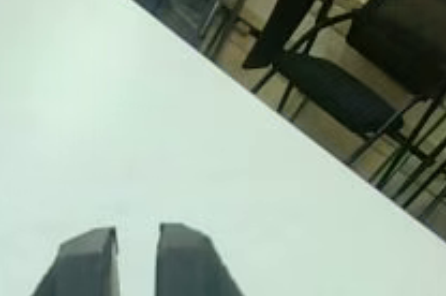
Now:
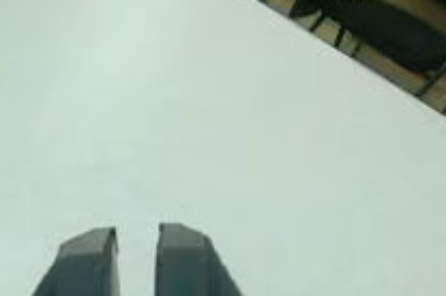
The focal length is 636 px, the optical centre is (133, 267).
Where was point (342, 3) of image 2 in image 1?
[292, 59]
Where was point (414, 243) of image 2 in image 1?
out of view
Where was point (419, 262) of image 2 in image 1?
out of view
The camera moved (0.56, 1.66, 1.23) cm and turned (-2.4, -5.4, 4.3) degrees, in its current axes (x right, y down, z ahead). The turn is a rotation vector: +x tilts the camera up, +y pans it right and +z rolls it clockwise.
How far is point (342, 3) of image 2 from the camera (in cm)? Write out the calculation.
Same point in image 1: (292, 59)
Lens distortion: small
With the camera's turn undone = (292, 59) rotated by (2.4, 5.4, -4.3) degrees = (342, 9)
Parallax in y = 9 − 3 = 6 px, too small to triangulate
Depth ≈ 218.9 cm
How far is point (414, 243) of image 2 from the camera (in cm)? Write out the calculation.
Same point in image 1: out of view, so can't triangulate
Depth ≈ 37.7 cm
